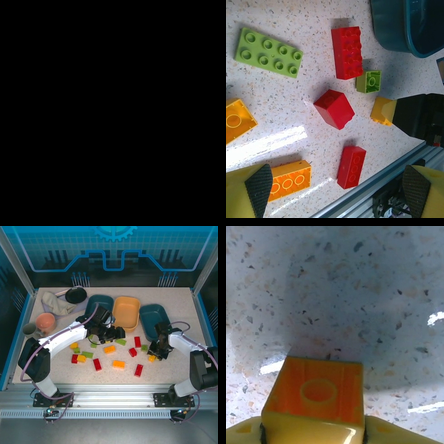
Tell me how far the end effector's fingertips are from the small yellow brick at (313, 419).
0.020 m

